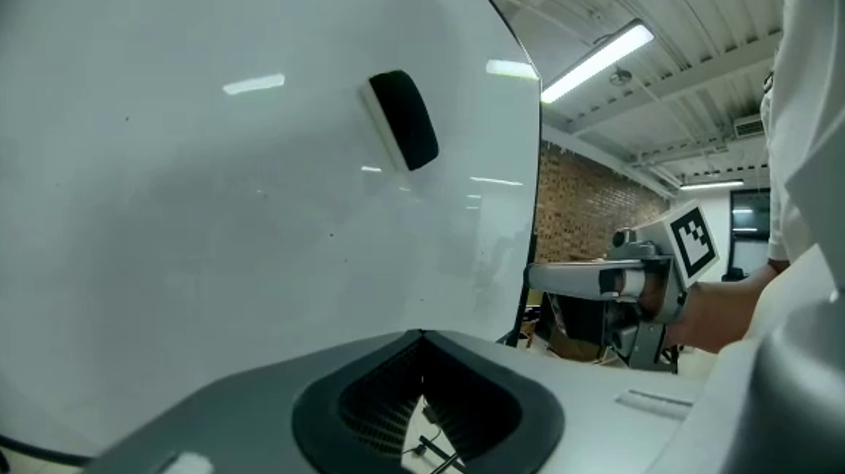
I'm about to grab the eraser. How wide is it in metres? 0.062 m
